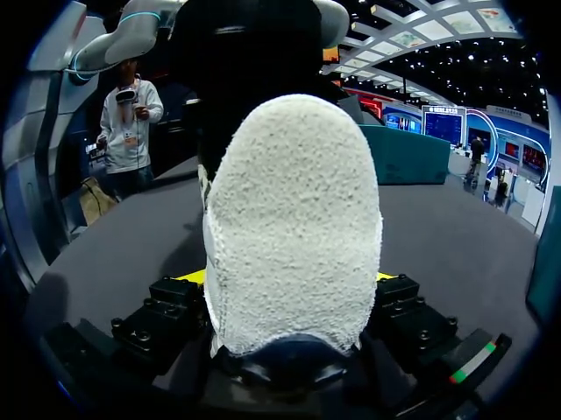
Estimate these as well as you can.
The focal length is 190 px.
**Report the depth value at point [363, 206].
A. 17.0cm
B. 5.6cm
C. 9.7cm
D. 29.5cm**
B. 5.6cm

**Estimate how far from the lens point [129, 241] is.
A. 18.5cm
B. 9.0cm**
A. 18.5cm

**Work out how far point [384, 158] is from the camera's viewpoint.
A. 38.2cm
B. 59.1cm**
A. 38.2cm

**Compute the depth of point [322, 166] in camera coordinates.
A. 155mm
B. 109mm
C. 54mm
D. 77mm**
C. 54mm

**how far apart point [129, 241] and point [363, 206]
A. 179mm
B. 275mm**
B. 275mm

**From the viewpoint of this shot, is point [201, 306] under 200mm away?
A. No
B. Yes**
B. Yes

